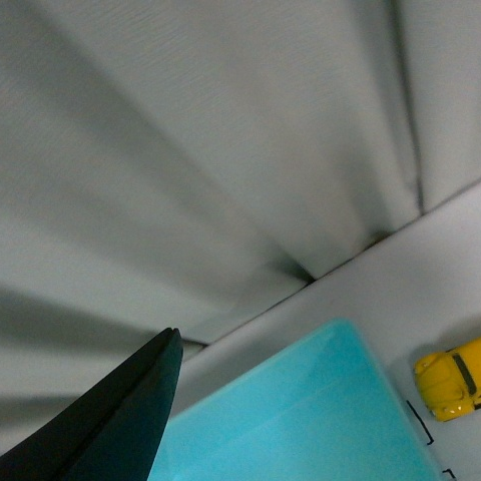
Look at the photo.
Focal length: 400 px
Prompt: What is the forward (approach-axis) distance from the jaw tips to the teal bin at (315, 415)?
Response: 14.8 cm.

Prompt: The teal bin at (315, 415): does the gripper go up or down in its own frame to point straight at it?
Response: Down.

